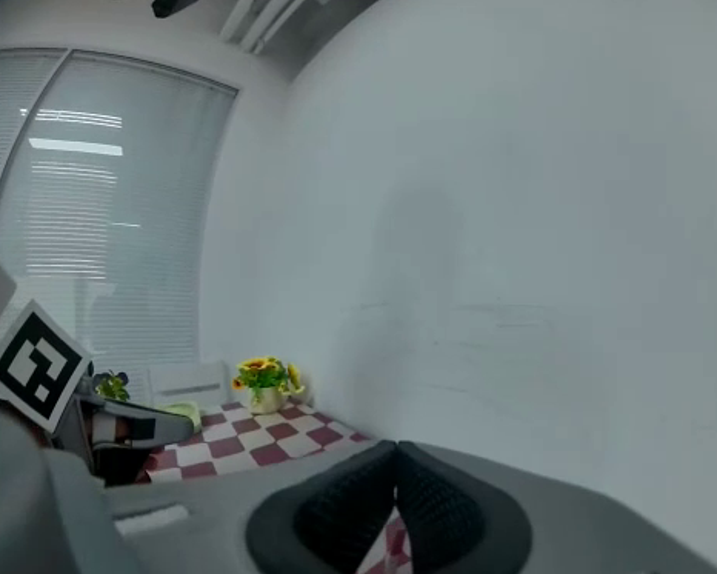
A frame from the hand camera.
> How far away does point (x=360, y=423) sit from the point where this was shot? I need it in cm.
50.2 centimeters
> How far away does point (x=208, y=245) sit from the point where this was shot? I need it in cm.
104.6 centimeters
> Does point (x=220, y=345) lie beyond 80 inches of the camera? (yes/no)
no
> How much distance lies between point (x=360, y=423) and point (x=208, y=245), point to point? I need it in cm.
103.6 centimeters
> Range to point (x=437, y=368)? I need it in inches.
14.8 inches
